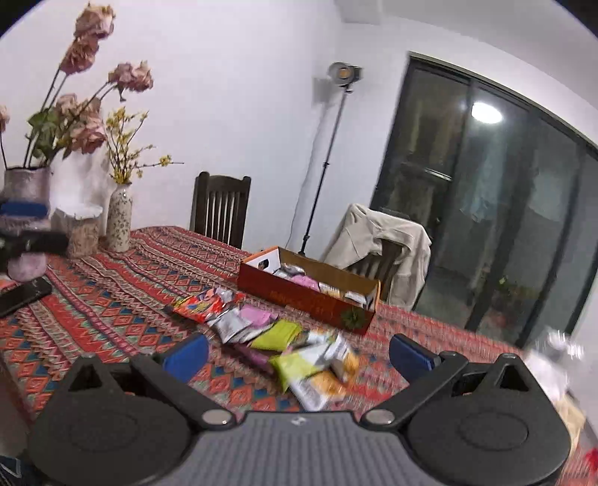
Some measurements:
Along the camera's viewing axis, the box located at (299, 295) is 62 cm out.
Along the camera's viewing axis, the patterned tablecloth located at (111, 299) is 46 cm out.
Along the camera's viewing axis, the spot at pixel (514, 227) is 172 cm out.
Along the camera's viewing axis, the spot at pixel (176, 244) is 84 cm out.
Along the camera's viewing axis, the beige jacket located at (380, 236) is 141 cm out.
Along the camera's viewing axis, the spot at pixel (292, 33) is 117 cm out.
